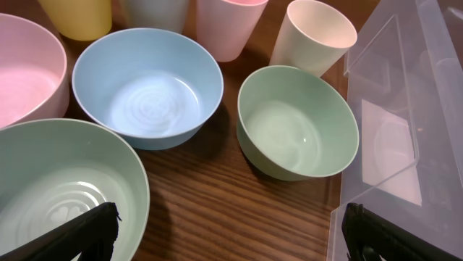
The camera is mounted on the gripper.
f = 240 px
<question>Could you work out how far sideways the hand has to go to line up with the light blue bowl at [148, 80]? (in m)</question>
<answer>Left by 0.088 m</answer>
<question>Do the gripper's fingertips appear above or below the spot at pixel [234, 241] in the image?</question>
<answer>Above</answer>
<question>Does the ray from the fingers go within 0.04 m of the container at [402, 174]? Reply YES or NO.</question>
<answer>NO</answer>
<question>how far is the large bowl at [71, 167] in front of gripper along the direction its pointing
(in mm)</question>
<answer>Approximately 80 mm</answer>
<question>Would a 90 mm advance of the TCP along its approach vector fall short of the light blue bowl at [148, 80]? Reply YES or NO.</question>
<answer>YES</answer>
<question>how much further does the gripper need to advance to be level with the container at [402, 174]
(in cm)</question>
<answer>Approximately 4.6 cm</answer>
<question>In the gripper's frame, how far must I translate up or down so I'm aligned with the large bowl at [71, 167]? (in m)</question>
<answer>Down by 0.033 m</answer>
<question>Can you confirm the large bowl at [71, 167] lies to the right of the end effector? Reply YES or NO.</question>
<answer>NO</answer>
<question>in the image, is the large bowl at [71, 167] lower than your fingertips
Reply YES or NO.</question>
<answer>NO</answer>
